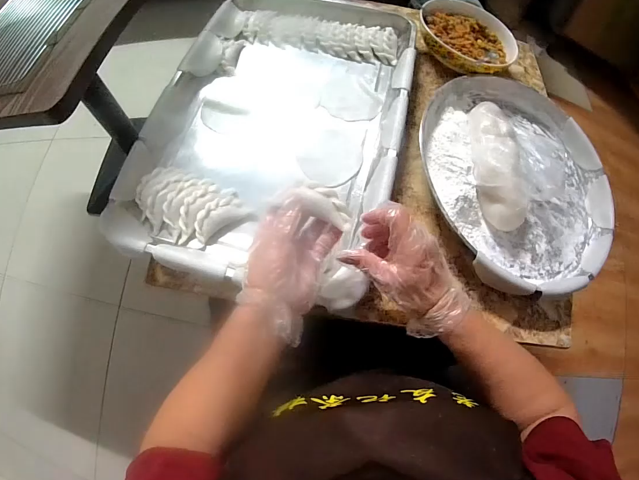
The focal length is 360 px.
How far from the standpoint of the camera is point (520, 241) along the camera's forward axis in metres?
0.515

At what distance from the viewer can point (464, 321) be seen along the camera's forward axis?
0.346 meters

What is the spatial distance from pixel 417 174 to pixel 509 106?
0.916 feet

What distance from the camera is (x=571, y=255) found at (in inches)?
20.21

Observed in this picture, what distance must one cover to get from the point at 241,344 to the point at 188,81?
48.7 centimetres

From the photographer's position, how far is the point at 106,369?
880 millimetres

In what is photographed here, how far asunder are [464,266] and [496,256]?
59mm

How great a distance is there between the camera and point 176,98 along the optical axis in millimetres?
561

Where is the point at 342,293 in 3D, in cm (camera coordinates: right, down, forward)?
(2.8, 6.6, 43.8)

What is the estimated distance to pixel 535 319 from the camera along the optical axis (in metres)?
0.479

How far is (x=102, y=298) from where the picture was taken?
942 millimetres

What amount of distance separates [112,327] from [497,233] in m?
1.025

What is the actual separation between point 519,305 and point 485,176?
203 millimetres

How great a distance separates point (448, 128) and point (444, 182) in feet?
0.342

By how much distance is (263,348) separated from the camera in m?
0.325

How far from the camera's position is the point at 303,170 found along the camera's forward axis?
21.50 inches

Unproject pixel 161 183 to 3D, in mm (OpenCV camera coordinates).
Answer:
(-241, -91, 506)

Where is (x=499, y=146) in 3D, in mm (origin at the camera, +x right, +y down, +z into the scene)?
(278, -148, 488)
